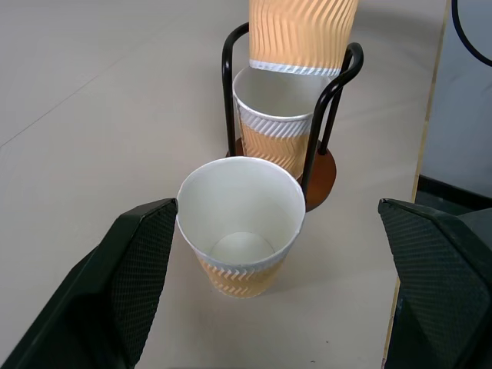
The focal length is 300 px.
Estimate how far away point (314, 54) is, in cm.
17.0
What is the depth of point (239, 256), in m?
0.241
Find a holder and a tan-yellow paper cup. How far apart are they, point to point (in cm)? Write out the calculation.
Holder: at (318, 177), depth ≈ 28.1 cm
Tan-yellow paper cup: at (297, 36), depth ≈ 16.4 cm
Gap across the image ≈ 8.3 cm
Depth gap = 28.1 - 16.4 = 11.7 cm
Total distance = √(gap across the image² + depth gap²) = √(8.3² + 11.7²) = 14.3 cm
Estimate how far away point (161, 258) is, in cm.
9.1
